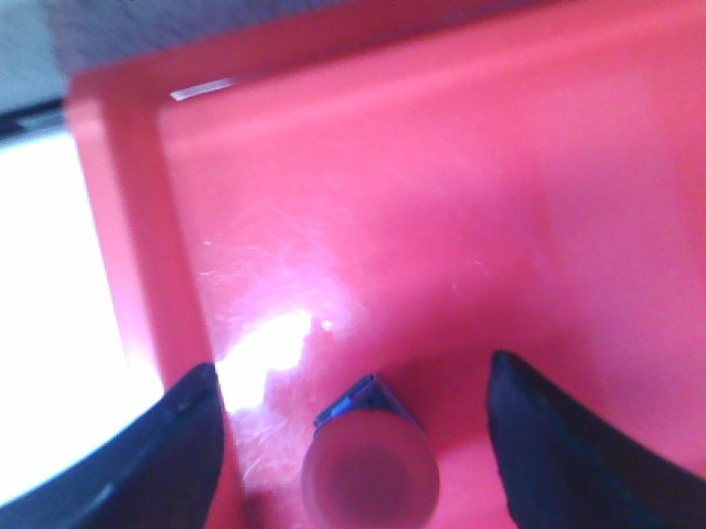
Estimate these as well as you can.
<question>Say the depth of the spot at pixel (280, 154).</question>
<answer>9.1 inches</answer>
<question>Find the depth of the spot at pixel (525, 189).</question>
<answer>8.9 inches</answer>
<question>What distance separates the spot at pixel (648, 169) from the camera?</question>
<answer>8.8 inches</answer>
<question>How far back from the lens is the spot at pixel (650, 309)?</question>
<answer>8.6 inches</answer>
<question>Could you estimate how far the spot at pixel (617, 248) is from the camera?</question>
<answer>8.7 inches</answer>
